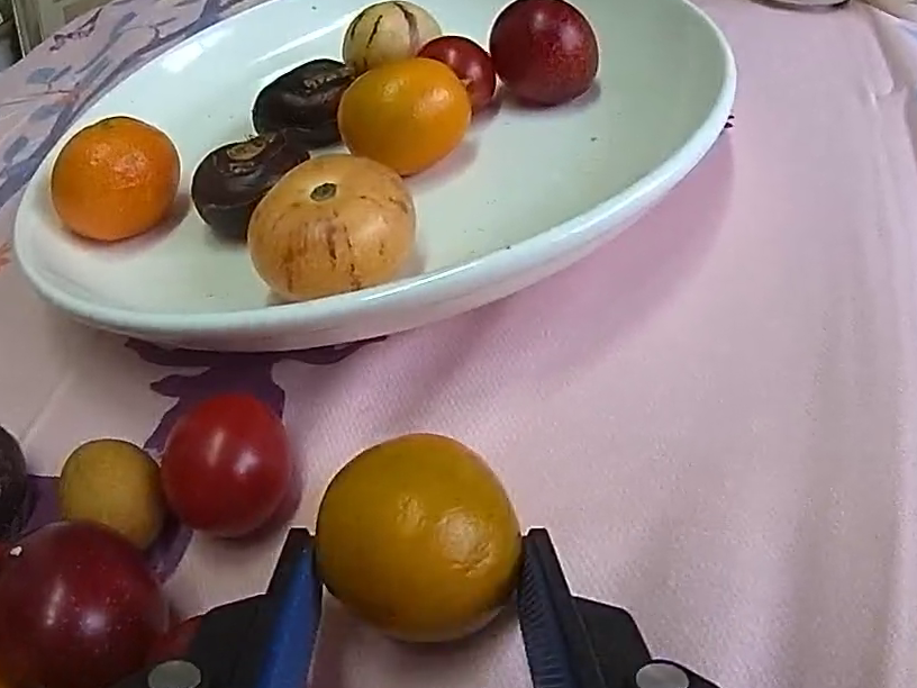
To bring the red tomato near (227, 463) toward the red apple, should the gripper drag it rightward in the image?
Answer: no
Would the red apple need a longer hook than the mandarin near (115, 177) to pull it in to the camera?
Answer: no
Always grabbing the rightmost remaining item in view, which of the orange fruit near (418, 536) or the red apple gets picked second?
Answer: the red apple
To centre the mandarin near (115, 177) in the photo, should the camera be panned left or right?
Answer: left
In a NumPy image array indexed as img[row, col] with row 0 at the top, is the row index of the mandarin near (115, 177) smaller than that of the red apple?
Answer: yes
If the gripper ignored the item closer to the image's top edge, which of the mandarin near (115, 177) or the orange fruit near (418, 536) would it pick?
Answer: the orange fruit
